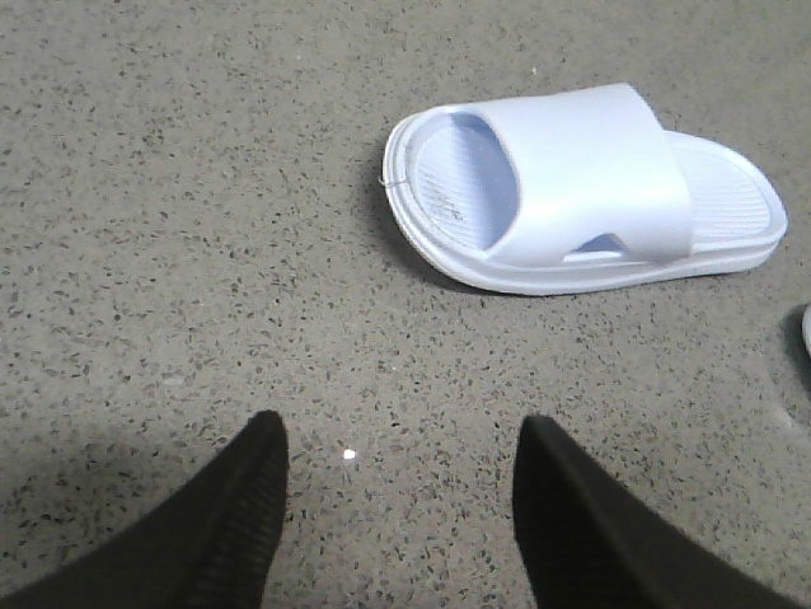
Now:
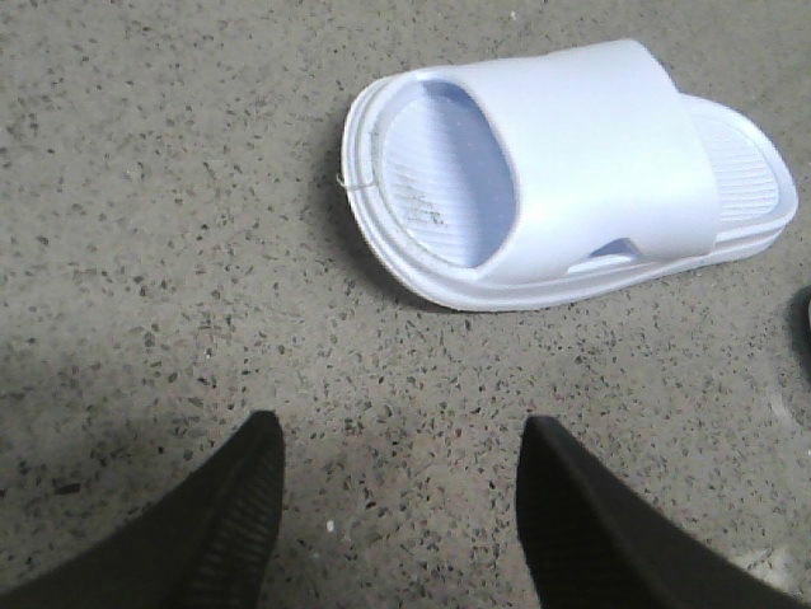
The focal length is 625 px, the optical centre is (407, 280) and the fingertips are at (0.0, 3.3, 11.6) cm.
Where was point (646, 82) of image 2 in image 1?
[632, 116]
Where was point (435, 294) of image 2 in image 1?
[452, 269]
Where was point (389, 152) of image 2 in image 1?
[420, 163]
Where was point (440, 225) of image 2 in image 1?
[459, 220]
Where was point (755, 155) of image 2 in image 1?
[750, 186]
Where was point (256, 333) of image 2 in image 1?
[312, 292]
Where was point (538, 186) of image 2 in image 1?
[539, 189]
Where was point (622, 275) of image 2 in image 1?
[617, 271]
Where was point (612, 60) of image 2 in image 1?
[605, 99]
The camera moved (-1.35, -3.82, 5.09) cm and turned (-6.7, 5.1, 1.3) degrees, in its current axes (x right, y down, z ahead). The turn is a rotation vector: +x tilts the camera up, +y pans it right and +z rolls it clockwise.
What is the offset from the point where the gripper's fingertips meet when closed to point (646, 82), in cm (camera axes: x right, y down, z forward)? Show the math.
In image 1: (632, 116)
Lens distortion: small
With the camera's turn undone = (632, 116) rotated by (6.7, -5.1, -1.3) degrees = (574, 36)
Disparity in x = 574 − 646 = -72 px
Pixels from centre = 574 − 407 = 167 px
Depth = (focal length × move right − pixels from centre × move ahead) / disparity = (625 × (-1.35) − 167 × 5.09) / (-72) = (-843.75 − 850.03) / (-72) = -1693.78 / (-72) = 23.5 cm
Right of the camera = (x − centre x) × depth / focal length = (646 − 407) × 23.5 / 625 = 9.0 cm
Down from the camera = (y − centre y) × depth / focal length = (82 − 280) × 23.5 / 625 = -7.4 cm
Offset = (right, down, depth) − fingertips = (9.0, -7.4, 23.5) − (0.0, 3.3, 11.6) = (9.0, -10.7, 11.9) cm
Between the fingers? no
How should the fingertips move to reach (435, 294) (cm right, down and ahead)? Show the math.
In image 1: (452, 269)
Lens distortion: small
With the camera's turn undone = (452, 269) rotated by (6.7, -5.1, -1.3) degrees = (395, 195)
Disparity in y = 195 − 294 = -99 px
Pixels from centre = 195 − 280 = -85 px
Depth = (focal length × move down − pixels from centre × move ahead) / disparity = (625 × (-3.82) − (-85) × 5.09) / (-99) = (-2387.5 − (-432.65)) / (-99) = -1954.85 / (-99) = 19.7 cm
Right of the camera = (x − centre x) × depth / focal length = (435 − 407) × 19.7 / 625 = 0.9 cm
Down from the camera = (y − centre y) × depth / focal length = (294 − 280) × 19.7 / 625 = 0.4 cm
Offset = (right, down, depth) − fingertips = (0.9, 0.4, 19.7) − (0.0, 3.3, 11.6) = (0.9, -2.9, 8.1) cm
Between the fingers? no
